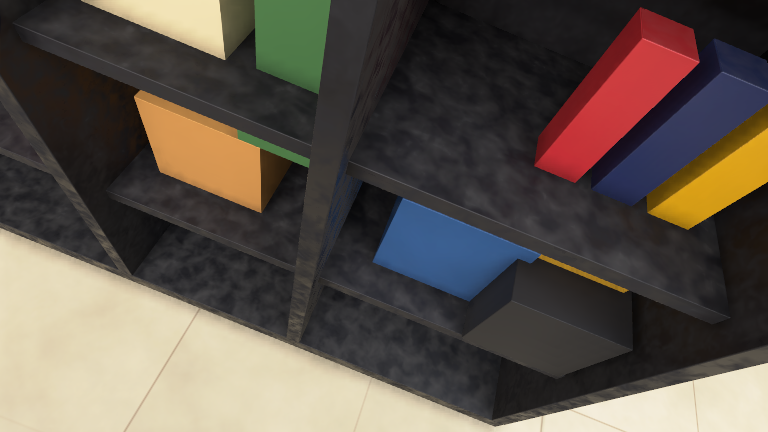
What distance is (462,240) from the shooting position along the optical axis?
0.899 meters

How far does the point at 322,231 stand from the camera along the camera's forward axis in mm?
746

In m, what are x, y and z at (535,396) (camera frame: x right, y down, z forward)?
(0.409, 0.488, 1.156)

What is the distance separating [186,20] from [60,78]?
12.04 inches

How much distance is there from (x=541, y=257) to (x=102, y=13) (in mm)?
922

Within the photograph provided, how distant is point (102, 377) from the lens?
1.228 meters

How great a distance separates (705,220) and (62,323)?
5.432 ft

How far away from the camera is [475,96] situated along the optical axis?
0.821m

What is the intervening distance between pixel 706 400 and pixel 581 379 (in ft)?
3.479

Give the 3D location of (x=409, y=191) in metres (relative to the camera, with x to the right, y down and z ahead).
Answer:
(0.041, -0.039, 0.682)

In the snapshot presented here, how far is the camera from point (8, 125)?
1070 mm

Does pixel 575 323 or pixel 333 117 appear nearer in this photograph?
pixel 333 117

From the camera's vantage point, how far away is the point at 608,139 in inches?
26.35

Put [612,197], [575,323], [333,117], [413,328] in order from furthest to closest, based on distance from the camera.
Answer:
[413,328] > [575,323] > [612,197] > [333,117]

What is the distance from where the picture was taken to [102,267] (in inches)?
53.73

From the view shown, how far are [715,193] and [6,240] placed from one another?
186.3 centimetres

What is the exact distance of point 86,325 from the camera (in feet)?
4.224

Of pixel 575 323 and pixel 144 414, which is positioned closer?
pixel 575 323

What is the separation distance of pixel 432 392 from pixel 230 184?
88.7cm

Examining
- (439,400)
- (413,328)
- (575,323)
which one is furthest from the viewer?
(413,328)

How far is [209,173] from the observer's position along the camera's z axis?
1.023 metres

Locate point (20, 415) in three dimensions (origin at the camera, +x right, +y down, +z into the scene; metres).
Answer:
(-0.970, 0.533, 1.142)
